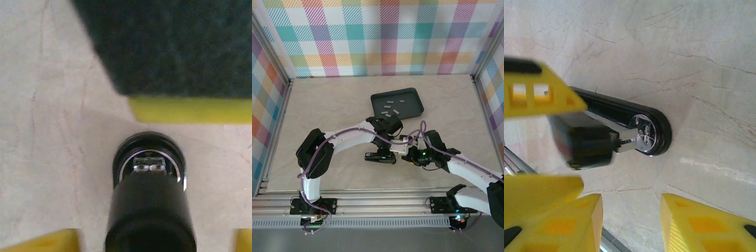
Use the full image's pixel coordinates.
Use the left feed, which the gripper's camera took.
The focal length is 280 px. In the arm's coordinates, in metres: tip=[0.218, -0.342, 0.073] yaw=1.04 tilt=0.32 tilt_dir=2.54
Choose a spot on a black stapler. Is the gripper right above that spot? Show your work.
Black stapler: at (149, 215)
Spot straight below the gripper: (157, 244)
Error right in the picture ≈ -0.002 m
Error up in the picture ≈ 0.015 m
Picture right, in the arm's axes = (cos(yaw), sin(yaw)) = (cos(1.04), sin(1.04)) = (0.506, 0.862)
Picture up, in the arm's axes = (-sin(yaw), cos(yaw)) = (-0.862, 0.506)
Move = error right × picture right + error up × picture up = -0.002 × (0.506, 0.862) + 0.015 × (-0.862, 0.506) = (-0.014, 0.006) m
New position = tip + move = (0.218, -0.342) + (-0.014, 0.006) = (0.204, -0.336) m
Distance to move = √((-0.014)² + 0.006²) = 0.015 m
Lined up (within 0.02 m)? 0.015 < 0.02, so yes
